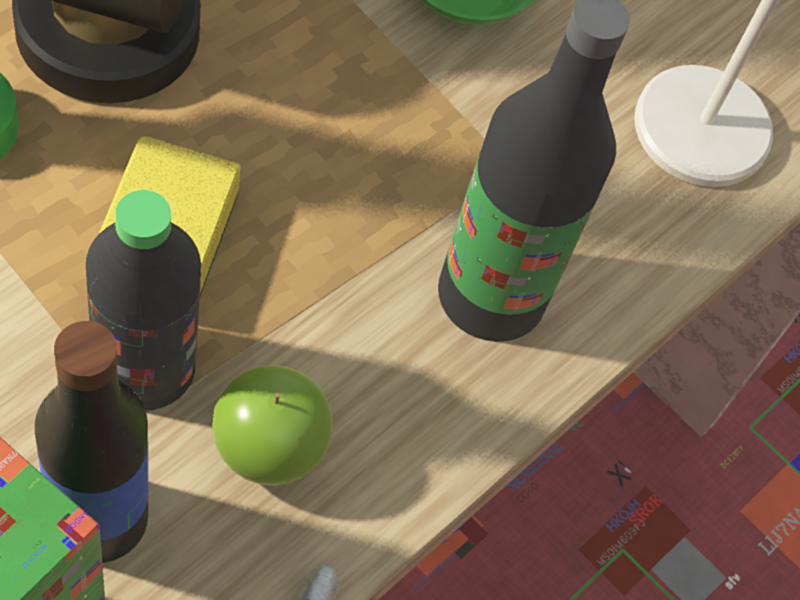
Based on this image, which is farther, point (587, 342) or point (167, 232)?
point (587, 342)

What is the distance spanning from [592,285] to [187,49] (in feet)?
1.073

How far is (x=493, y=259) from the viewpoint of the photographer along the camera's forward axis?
0.981 m

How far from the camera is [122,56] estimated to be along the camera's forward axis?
1093 millimetres

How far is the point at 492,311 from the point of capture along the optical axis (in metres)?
1.032

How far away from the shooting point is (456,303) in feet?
3.447

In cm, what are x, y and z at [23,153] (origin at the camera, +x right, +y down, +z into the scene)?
(-25.7, -10.0, 108.6)

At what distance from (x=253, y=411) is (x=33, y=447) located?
0.486ft

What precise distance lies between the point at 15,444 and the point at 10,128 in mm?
220

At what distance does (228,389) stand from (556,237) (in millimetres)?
219

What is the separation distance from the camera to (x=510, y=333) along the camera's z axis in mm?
1060

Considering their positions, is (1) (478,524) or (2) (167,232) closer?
(2) (167,232)

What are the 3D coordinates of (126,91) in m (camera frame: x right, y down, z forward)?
(-0.189, -0.144, 1.102)

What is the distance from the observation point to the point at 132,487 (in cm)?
87.9

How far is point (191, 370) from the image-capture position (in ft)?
3.294

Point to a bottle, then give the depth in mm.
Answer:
(147, 297), 889 mm

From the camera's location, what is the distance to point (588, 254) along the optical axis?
1.111m

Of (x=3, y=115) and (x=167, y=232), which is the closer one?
(x=167, y=232)
